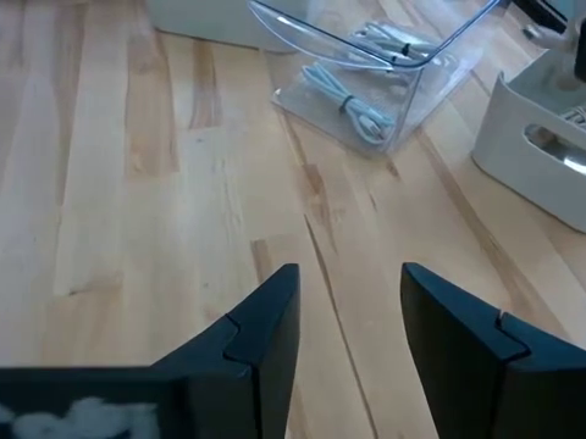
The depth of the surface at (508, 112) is 28.2 cm.
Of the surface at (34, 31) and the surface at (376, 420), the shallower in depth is the surface at (376, 420).
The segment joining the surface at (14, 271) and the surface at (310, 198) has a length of 21.0 cm.
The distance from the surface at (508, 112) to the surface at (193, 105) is 27.1 cm.
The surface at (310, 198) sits 31.3 cm from the camera.
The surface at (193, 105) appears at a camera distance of 37.8 cm.
